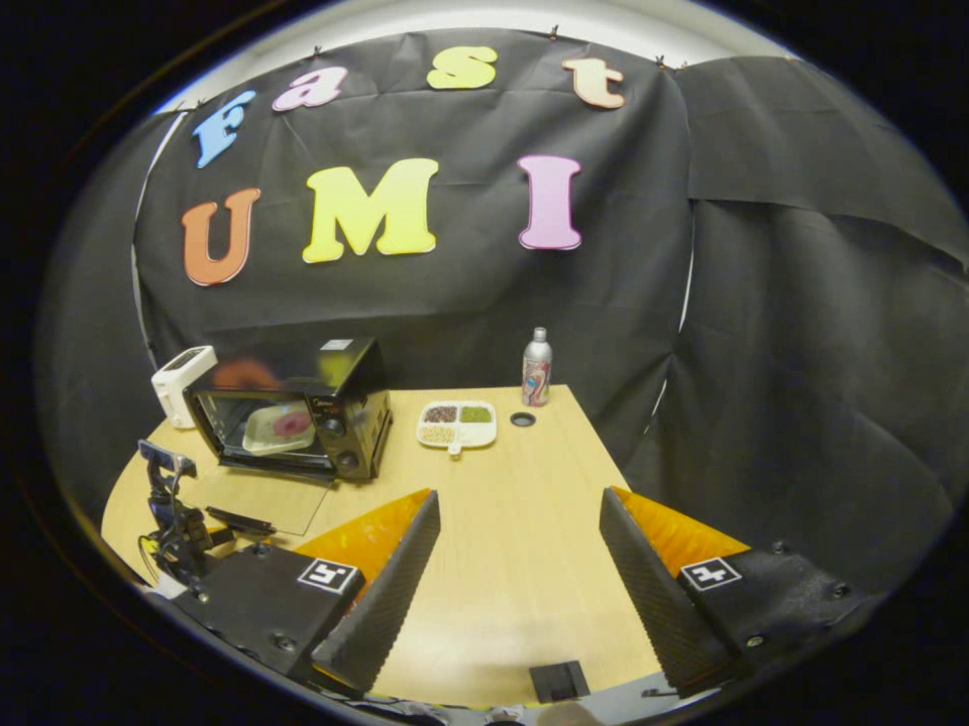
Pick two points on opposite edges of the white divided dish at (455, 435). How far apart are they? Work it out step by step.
True size ≈ 15.9 cm
Edge pixels: (417, 428), (496, 428)
Size in pixels = 496 - 417 = 79 px
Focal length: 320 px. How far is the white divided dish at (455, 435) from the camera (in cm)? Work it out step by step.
Distance = focal length · true size / size in pixels = 320 · 15.9 / 79 = 64.4 cm
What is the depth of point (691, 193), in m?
0.674
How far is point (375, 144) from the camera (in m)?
0.562
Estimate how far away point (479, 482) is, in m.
0.492
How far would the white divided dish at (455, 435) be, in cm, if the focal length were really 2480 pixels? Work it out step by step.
Distance = focal length · true size / size in pixels = 2480 · 15.9 / 79 = 499.1 cm
